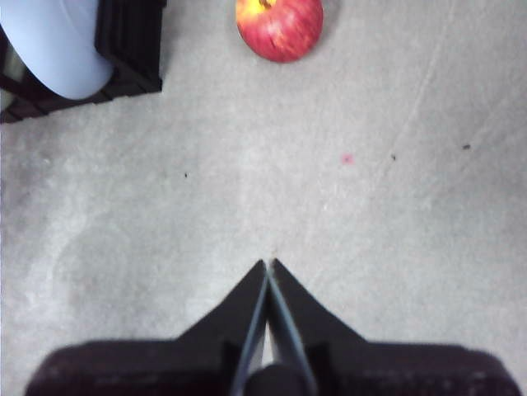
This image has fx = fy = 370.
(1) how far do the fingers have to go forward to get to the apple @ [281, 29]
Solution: 215 mm
